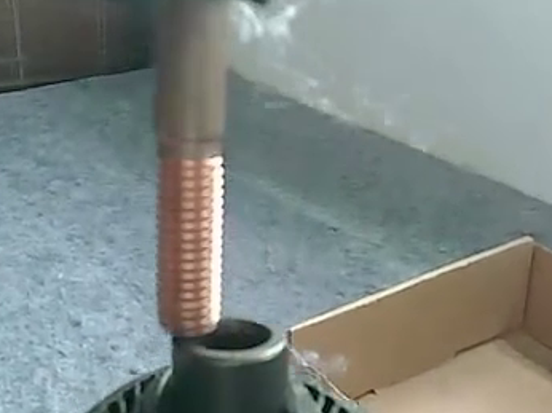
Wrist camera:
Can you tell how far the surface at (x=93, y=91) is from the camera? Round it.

70 centimeters

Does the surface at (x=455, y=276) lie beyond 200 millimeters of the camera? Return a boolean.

true

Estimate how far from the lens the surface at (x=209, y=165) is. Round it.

10 centimeters

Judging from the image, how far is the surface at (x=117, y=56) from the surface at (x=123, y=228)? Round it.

34 centimeters

